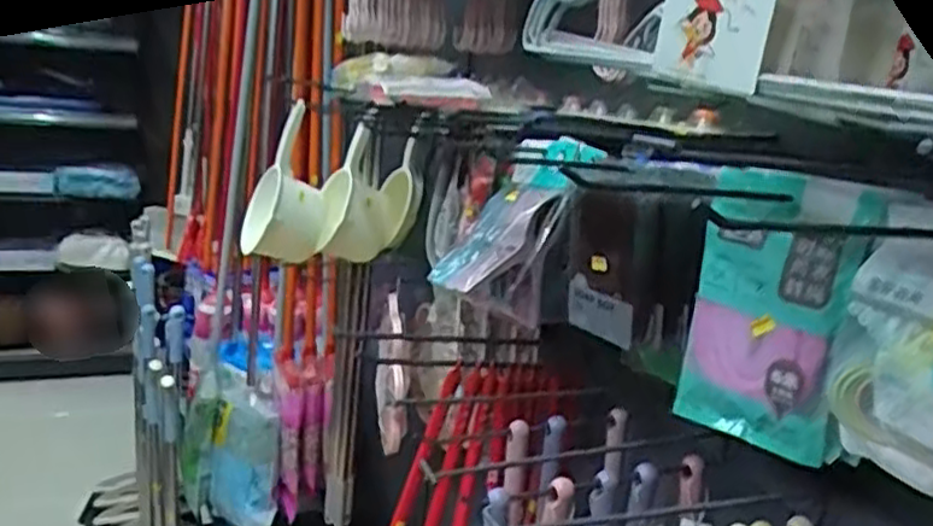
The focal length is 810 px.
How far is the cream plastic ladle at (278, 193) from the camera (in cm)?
140.3
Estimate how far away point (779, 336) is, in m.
0.649
